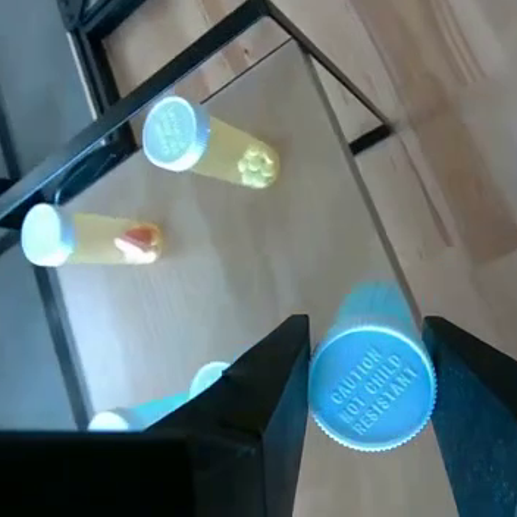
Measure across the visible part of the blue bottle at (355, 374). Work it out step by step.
Physical size ≈ 2.3 cm
Opposite edges: (308, 392), (425, 348)
Apparent size = √((425 − 308)² + (392 − 348)²) = 125 px
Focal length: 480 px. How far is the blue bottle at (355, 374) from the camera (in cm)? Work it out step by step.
Distance from the camera = focal length × physical size ÷ apparent size = 480 × 2.3 ÷ 125 = 8.8 cm
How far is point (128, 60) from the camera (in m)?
0.481
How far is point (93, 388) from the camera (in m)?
0.274
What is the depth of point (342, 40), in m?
0.375
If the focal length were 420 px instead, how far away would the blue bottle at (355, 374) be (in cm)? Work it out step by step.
Distance from the camera = focal length × physical size ÷ apparent size = 420 × 2.3 ÷ 125 = 7.7 cm
